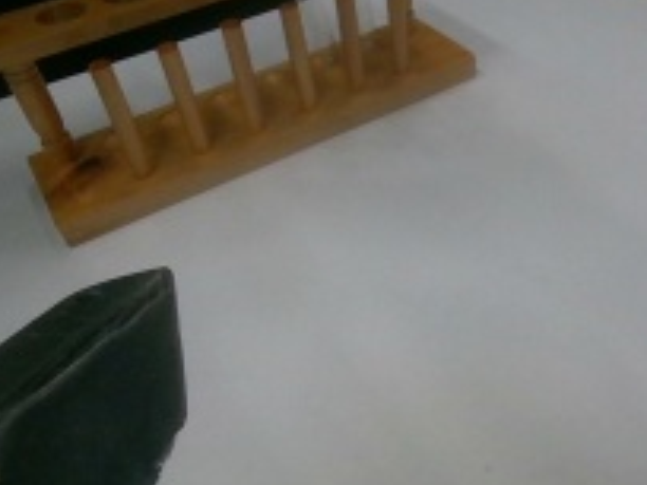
In this photo, of pixel (620, 14) and pixel (277, 375), the more distant one is pixel (620, 14).
Pixel (604, 381) appears at a camera distance of 23.9 centimeters.
The actual distance between pixel (325, 198) and pixel (604, 381) is close to 16.4 centimeters.
Between pixel (550, 52) and pixel (325, 198), the lens is nearest to pixel (325, 198).
From the viewpoint of this photo, pixel (601, 337) is 25.3 centimeters away.
The camera is separated from pixel (521, 296) by 27.7 centimeters.
